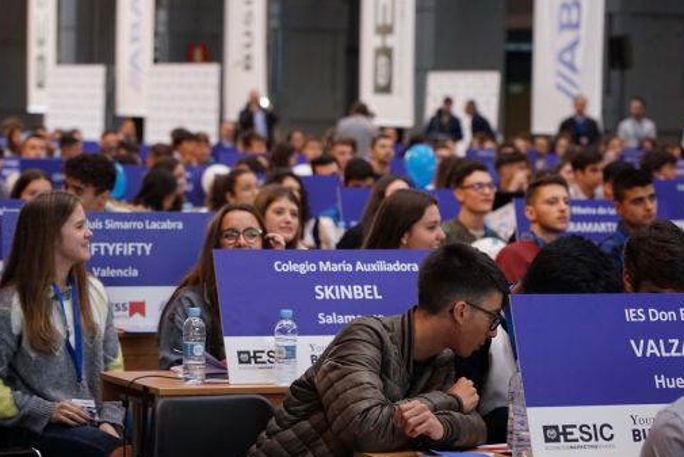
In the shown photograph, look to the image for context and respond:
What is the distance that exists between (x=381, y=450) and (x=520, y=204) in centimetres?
606

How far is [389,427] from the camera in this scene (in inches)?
203

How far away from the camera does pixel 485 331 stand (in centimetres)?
526

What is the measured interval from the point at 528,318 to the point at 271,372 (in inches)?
67.2

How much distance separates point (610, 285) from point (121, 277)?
3518 mm

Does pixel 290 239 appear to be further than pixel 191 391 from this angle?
Yes

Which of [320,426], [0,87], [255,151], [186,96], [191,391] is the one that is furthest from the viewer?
[0,87]

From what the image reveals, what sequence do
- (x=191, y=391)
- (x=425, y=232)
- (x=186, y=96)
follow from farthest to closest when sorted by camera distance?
(x=186, y=96)
(x=425, y=232)
(x=191, y=391)

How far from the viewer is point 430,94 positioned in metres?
28.5

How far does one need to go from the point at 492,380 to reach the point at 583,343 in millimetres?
569

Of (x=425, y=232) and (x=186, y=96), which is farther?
(x=186, y=96)

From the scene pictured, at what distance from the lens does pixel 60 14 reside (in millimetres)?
43516

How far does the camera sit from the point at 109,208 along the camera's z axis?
11.5 metres

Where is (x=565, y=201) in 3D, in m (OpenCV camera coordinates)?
(1.20, -0.15, 9.48)

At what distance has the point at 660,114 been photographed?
27.5 metres

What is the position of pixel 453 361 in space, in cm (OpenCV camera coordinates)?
(35, 42, 554)

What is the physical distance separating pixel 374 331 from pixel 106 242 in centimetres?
406

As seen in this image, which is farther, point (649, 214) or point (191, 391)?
point (649, 214)

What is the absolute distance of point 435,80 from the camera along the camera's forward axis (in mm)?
28508

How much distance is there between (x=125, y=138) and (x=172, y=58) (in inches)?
706

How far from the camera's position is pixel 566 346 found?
5288 mm

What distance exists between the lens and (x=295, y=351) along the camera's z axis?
6.76 metres

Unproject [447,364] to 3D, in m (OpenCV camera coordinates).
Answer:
(0.33, 0.42, 5.51)
